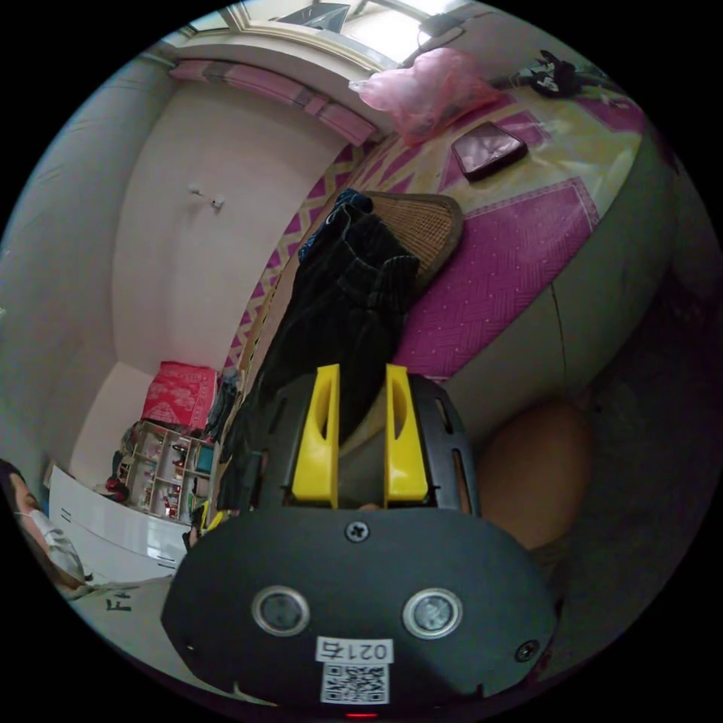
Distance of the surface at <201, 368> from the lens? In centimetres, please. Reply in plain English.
From the viewpoint of this photo, the surface at <201, 368> is 241.9 cm away.
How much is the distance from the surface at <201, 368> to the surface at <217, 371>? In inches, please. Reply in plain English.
The surface at <201, 368> and the surface at <217, 371> sit about 9.2 in from each other.
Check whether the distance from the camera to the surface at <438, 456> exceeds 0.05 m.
Yes.
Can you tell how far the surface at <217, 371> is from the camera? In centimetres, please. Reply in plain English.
The z-distance from the camera to the surface at <217, 371> is 254.2 cm.
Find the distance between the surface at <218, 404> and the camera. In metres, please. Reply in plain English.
From the lens, the surface at <218, 404> is about 0.874 m away.
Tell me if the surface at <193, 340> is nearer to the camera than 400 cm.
Yes.
